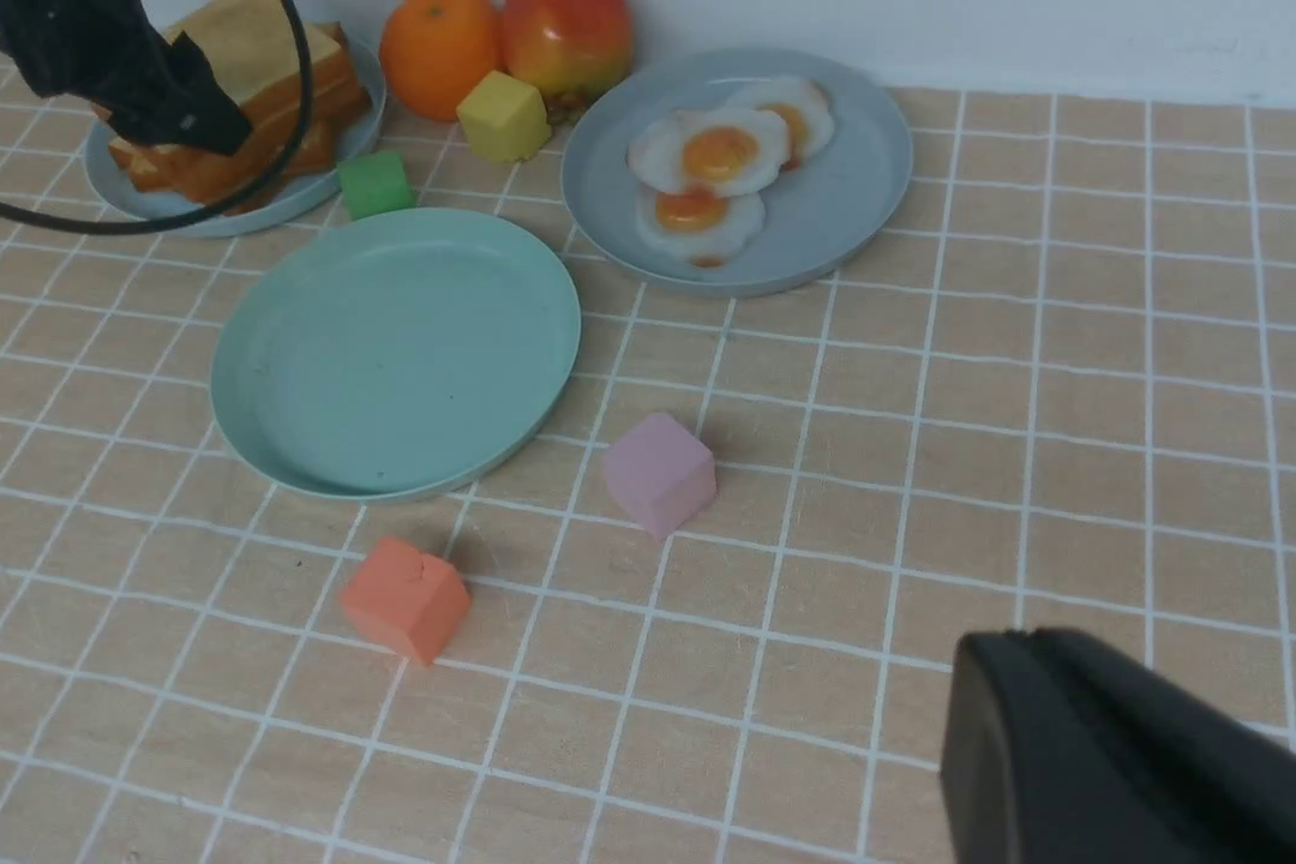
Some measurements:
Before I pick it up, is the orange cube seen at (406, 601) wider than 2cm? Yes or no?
yes
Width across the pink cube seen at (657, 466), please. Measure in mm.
The pink cube seen at (657, 466) has a width of 46mm.
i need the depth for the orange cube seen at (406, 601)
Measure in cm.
The z-distance from the camera to the orange cube seen at (406, 601) is 44.0cm.
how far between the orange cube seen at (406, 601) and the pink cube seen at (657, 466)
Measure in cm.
The real-world distance between the orange cube seen at (406, 601) and the pink cube seen at (657, 466) is approximately 11.8cm.
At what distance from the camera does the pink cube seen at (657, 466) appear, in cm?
The distance between the lens and the pink cube seen at (657, 466) is 46.0cm.
